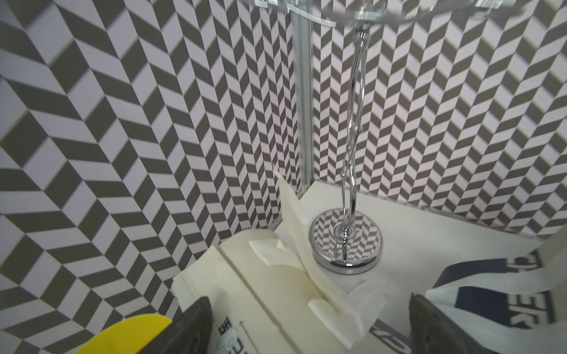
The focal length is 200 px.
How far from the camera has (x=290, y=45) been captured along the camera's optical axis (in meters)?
0.425

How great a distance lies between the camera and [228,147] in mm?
346

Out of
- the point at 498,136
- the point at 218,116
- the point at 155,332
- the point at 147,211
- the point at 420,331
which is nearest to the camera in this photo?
the point at 420,331

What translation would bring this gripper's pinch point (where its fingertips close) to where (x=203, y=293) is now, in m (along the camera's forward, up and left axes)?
(0.006, 0.001, 0.050)

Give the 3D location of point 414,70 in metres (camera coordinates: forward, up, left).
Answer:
(0.370, 0.211, -0.211)

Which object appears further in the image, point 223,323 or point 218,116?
point 218,116

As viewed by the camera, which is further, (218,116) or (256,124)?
(256,124)

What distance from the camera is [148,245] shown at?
272 millimetres

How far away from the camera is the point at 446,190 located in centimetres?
44.7

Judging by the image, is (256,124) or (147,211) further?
(256,124)

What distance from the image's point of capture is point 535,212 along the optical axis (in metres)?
0.390

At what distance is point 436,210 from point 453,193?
5.2cm

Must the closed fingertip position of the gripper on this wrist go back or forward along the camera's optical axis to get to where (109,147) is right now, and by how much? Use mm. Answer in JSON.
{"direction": "forward", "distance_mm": 114}

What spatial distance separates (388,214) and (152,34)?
499 millimetres

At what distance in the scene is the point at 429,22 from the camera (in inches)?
13.05

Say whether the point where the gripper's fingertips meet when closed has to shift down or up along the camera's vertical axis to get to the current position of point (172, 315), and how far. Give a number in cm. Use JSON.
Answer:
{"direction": "down", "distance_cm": 14.8}

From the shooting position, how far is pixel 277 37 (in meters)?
0.385

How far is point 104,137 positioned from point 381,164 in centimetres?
49.5

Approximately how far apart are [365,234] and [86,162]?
0.421m

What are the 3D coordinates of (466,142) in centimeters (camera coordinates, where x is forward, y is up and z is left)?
(38.9, 9.0, -32.3)

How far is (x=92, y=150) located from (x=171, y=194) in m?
0.096

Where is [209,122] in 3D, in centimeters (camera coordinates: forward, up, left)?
(30.4, 9.7, 14.1)

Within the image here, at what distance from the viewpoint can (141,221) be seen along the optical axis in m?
0.256

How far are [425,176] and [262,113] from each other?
383 mm

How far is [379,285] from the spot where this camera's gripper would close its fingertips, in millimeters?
289

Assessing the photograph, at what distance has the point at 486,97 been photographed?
1.128 feet

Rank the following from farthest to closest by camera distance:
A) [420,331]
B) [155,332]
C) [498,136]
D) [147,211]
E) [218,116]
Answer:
[498,136], [218,116], [147,211], [155,332], [420,331]
